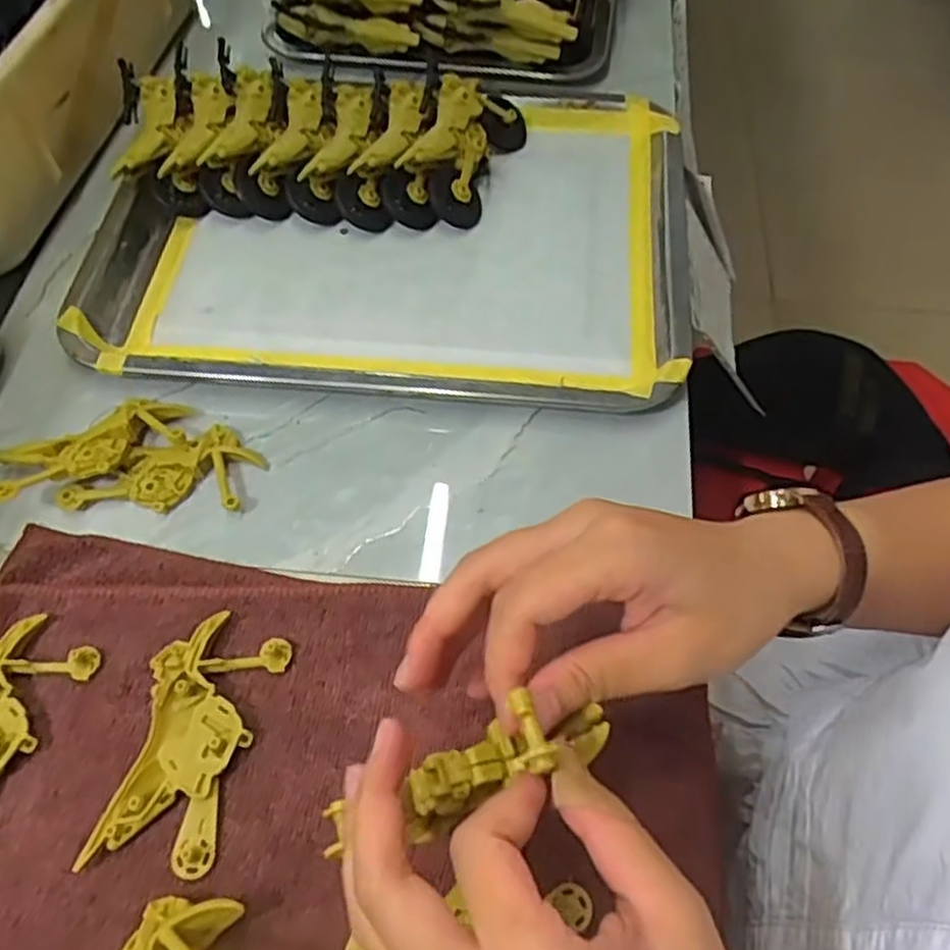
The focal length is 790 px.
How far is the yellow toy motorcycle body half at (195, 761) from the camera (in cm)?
32.8
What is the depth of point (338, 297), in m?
0.470
